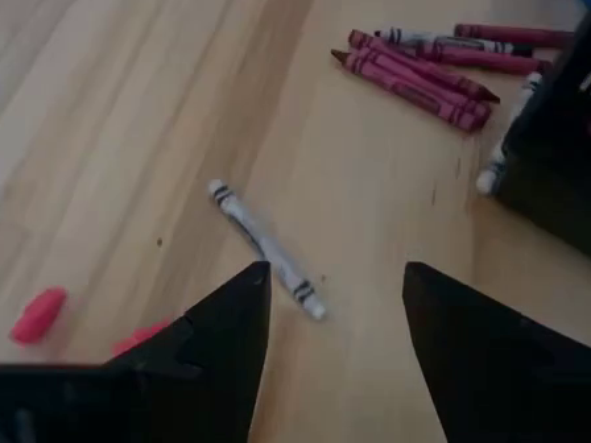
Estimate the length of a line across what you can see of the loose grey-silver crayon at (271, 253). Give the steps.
Actual span ≈ 8.5 cm
Edges: (212, 181), (323, 316)
Apparent span = √((323 - 212)² + (316 - 181)²) = 175 px
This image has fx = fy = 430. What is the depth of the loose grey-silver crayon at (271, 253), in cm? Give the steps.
Distance = focal length × actual span / apparent span = 430 × 8.5 / 175 = 20.9 cm
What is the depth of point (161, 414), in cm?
4.2
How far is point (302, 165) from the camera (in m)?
0.219
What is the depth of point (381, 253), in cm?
20.1
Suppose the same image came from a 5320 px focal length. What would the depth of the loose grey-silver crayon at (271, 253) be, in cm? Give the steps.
Distance = focal length × actual span / apparent span = 5320 × 8.5 / 175 = 258.4 cm
